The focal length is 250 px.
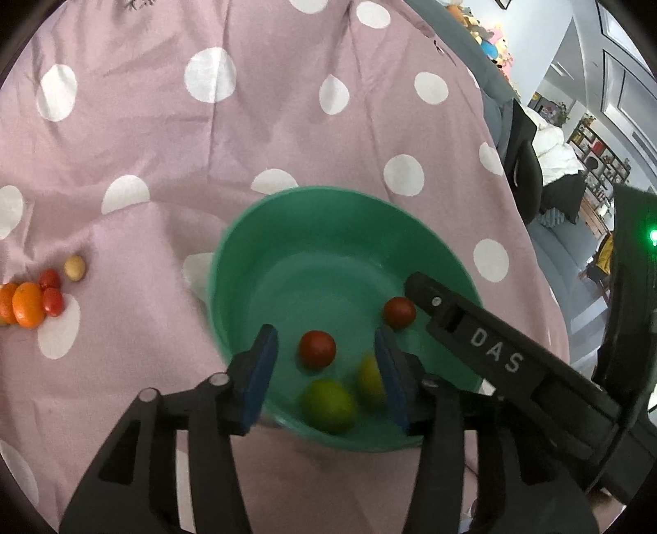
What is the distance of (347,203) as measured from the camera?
0.753 feet

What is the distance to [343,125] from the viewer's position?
1.158 ft

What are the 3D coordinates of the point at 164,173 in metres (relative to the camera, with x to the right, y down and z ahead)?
(-0.206, -0.119, 0.250)

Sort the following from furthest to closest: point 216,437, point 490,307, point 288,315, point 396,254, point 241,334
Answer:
point 490,307, point 396,254, point 288,315, point 241,334, point 216,437

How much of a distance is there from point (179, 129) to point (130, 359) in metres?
0.25

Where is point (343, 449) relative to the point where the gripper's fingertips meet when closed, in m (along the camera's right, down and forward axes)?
(0.007, 0.048, -0.036)

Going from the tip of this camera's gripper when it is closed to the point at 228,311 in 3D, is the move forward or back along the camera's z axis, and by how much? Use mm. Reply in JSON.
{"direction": "forward", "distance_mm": 24}

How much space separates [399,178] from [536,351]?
0.35 m

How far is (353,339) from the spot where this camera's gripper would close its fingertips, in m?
0.10

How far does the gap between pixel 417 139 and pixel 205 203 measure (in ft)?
1.09

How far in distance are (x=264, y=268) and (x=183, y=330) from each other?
88 millimetres

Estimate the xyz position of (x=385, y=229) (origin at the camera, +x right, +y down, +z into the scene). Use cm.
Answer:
(5.6, -4.0, 24.4)

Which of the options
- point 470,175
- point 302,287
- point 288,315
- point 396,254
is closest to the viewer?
point 288,315

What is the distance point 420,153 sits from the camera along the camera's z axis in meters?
0.36

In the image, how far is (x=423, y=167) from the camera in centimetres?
35.7

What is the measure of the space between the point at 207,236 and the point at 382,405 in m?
0.21

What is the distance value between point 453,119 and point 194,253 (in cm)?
44.6

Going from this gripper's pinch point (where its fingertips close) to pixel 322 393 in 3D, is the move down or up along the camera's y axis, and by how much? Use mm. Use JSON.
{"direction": "down", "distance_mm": 45}

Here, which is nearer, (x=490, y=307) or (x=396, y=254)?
(x=396, y=254)

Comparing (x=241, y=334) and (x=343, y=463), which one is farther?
(x=241, y=334)

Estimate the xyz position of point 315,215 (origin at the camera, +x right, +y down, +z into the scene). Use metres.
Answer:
(-0.013, -0.049, 0.225)

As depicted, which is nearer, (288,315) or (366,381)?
(366,381)

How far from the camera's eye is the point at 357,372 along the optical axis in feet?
0.64

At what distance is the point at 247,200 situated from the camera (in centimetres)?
28.2

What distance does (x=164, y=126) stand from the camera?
8.31 inches

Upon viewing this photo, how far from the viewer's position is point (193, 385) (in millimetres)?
149

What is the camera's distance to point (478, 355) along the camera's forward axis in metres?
0.07
